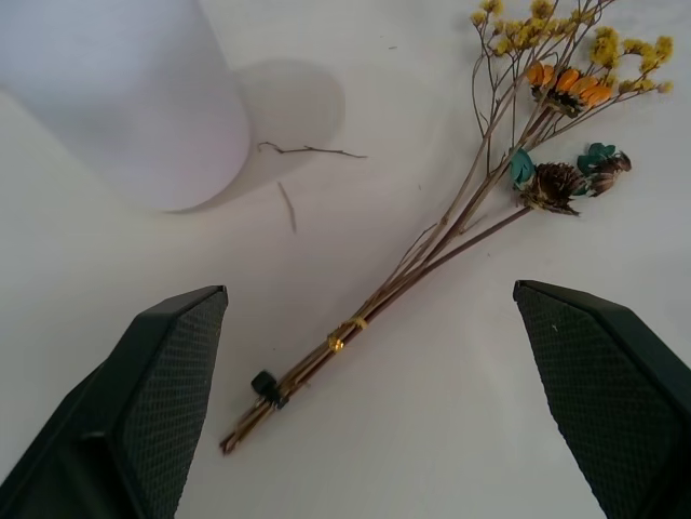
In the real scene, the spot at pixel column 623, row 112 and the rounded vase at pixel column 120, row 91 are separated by 22.7 cm, point to point.
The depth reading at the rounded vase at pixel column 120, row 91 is 14.3 cm.
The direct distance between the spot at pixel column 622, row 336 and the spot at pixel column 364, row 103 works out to 18.6 cm.
